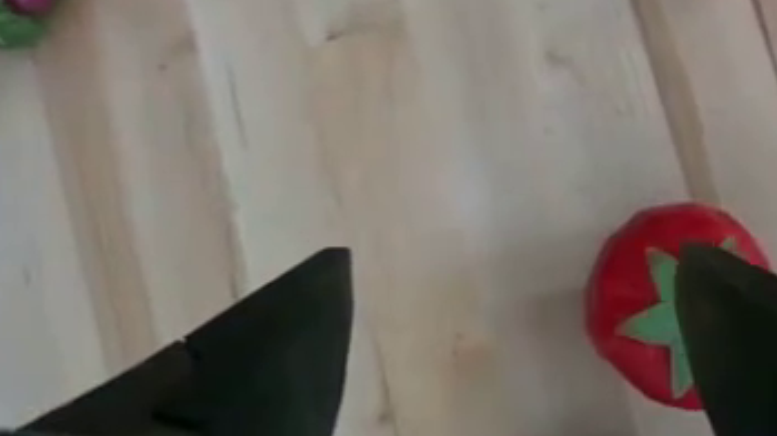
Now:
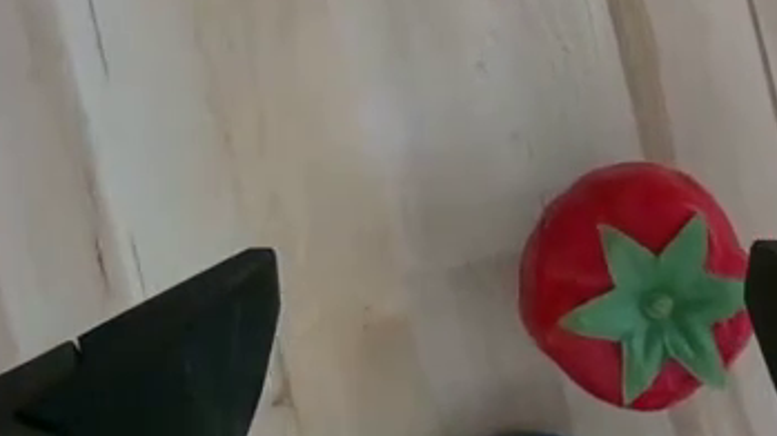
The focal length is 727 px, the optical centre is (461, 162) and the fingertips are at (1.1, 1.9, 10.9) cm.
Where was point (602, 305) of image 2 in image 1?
[651, 316]
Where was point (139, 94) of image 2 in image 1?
[269, 162]
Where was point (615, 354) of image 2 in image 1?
[665, 357]
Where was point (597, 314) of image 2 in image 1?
[648, 324]
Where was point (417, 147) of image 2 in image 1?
[496, 202]
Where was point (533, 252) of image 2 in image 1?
[594, 279]
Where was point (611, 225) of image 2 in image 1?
[657, 248]
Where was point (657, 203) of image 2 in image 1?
[696, 230]
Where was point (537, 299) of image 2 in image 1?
[598, 316]
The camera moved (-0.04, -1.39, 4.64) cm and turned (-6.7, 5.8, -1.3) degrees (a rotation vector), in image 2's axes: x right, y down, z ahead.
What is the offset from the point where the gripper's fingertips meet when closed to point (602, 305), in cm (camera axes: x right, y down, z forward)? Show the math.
Same point in image 1: (651, 316)
Lens distortion: small
With the camera's turn undone = (651, 316) rotated by (6.7, -5.8, 1.3) degrees = (569, 230)
Disparity in y = 230 - 305 = -75 px
Pixels from centre = 230 - 162 = 68 px
Depth = (focal length × move down - pixels from centre × move ahead) / disparity = (727 × (-1.39) - 68 × 4.64) / (-75) = (-1010.53 - 315.52) / (-75) = -1326.05 / (-75) = 17.7 cm
Right of the camera = (x - centre x) × depth / focal length = (602 - 461) × 17.7 / 727 = 3.4 cm
Down from the camera = (y - centre y) × depth / focal length = (305 - 162) × 17.7 / 727 = 3.5 cm
From the fingertips = (right, down, depth) - fingertips = (3.4, 3.5, 17.7) - (1.1, 1.9, 10.9) = (2.3, 1.6, 6.8) cm
Between the fingers? no
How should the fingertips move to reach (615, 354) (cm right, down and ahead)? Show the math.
Same point in image 1: (665, 357)
Lens distortion: small
With the camera's turn undone = (665, 357) rotated by (6.7, -5.8, 1.3) degrees = (580, 268)
Disparity in y = 268 - 354 = -86 px
Pixels from centre = 268 - 162 = 106 px
Depth = (focal length × move down - pixels from centre × move ahead) / disparity = (727 × (-1.39) - 106 × 4.64) / (-86) = (-1010.53 - 491.84) / (-86) = -1502.37 / (-86) = 17.5 cm
Right of the camera = (x - centre x) × depth / focal length = (615 - 461) × 17.5 / 727 = 3.7 cm
Down from the camera = (y - centre y) × depth / focal length = (354 - 162) × 17.5 / 727 = 4.6 cm
From the fingertips = (right, down, depth) - fingertips = (3.7, 4.6, 17.5) - (1.1, 1.9, 10.9) = (2.6, 2.7, 6.6) cm
Between the fingers? no
